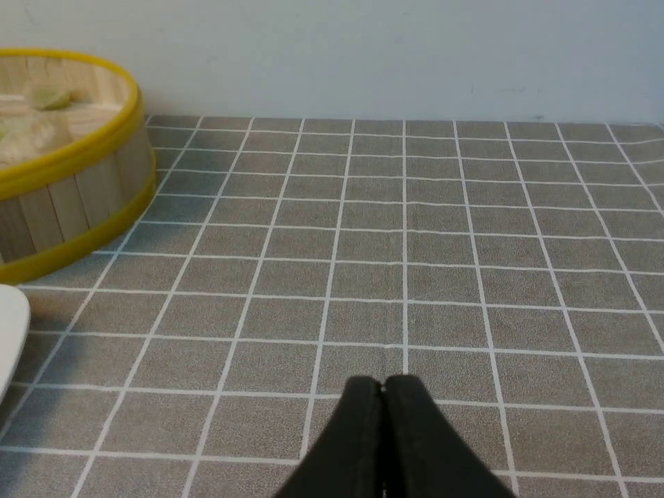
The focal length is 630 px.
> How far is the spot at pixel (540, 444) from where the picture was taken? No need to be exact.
The estimated depth of the spot at pixel (540, 444) from the camera is 0.29 meters.
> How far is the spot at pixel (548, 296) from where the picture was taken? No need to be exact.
The estimated depth of the spot at pixel (548, 296) from the camera is 0.38 meters.
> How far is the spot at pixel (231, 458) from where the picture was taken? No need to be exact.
The estimated depth of the spot at pixel (231, 458) from the camera is 0.29 meters.
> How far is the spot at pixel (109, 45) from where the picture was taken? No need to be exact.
The estimated depth of the spot at pixel (109, 45) from the camera is 0.58 meters.
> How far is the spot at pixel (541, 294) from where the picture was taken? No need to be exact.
The estimated depth of the spot at pixel (541, 294) from the camera is 0.38 meters.
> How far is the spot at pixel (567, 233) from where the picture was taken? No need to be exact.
The estimated depth of the spot at pixel (567, 233) from the camera is 0.44 meters.
